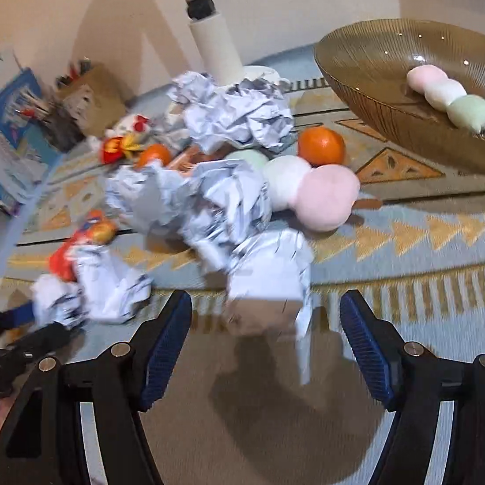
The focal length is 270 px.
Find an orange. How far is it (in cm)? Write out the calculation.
Location: (321, 145)
Edges: (297, 147), (345, 143)
Apparent size = sqrt((345 - 297)^2 + (147 - 143)^2) = 48 px
Real size: about 3.6 cm
Distance from the camera = focal length * real size / apparent size = 270 * 3.6 / 48 = 20.2 cm
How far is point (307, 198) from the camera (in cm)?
16.8
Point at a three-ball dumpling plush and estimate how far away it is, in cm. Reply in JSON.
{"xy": [305, 185], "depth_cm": 17.4}
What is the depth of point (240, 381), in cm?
13.6
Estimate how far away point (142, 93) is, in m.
0.408
